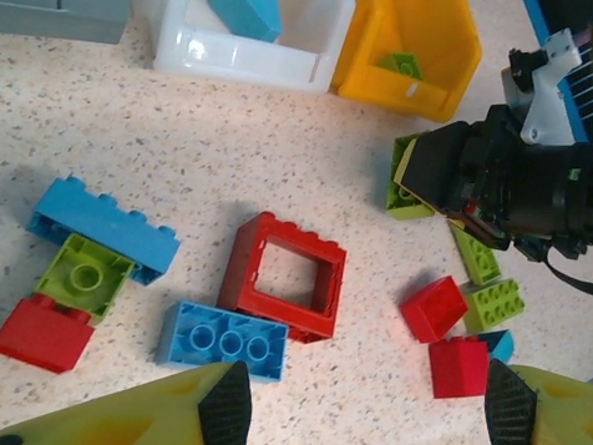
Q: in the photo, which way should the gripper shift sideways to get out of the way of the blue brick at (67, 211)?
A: right
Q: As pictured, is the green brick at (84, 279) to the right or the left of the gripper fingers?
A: left
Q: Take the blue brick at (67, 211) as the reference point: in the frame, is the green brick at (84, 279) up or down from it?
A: down
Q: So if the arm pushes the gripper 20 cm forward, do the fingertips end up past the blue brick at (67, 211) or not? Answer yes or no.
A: yes
